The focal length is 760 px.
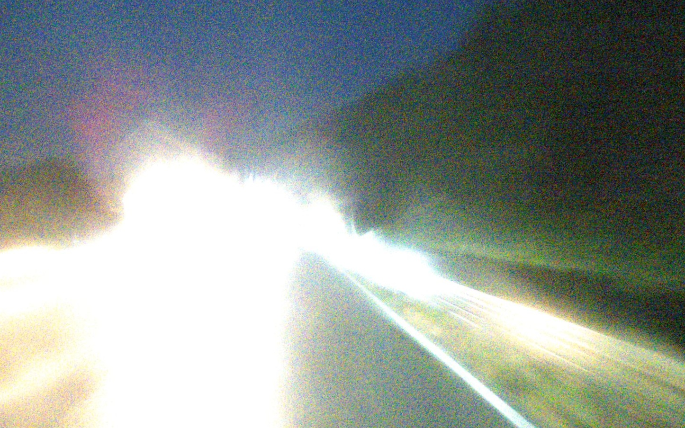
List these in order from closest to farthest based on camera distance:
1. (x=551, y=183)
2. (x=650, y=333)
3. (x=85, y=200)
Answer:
(x=650, y=333) → (x=551, y=183) → (x=85, y=200)

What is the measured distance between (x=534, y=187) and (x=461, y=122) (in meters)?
14.3

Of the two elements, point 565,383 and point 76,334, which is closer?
point 565,383

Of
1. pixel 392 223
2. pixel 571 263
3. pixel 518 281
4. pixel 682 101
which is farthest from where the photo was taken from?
pixel 392 223

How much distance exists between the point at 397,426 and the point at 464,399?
1.29 meters

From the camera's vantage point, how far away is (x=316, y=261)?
7863 cm

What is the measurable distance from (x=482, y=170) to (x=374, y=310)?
17.1m

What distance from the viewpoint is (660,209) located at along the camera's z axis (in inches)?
551

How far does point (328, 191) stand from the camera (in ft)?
258

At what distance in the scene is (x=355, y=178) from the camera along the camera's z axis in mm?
78652

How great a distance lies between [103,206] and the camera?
1119 inches

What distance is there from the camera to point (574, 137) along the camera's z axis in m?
21.0

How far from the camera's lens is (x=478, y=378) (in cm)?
803

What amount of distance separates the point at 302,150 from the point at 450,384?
71.6 metres

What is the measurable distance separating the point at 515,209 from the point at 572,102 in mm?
3499

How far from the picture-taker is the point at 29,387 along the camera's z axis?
6.85 metres

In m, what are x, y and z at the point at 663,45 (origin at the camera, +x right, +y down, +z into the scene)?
(8.26, -4.15, 20.07)

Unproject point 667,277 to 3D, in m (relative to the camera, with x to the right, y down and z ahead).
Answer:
(3.78, 0.70, 9.04)

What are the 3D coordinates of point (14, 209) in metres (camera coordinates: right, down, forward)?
(-8.42, -0.13, 19.35)

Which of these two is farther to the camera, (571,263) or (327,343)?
(571,263)

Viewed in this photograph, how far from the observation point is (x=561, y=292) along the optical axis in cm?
1221

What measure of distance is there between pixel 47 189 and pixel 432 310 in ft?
45.1

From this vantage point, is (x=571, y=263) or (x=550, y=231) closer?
(x=571, y=263)
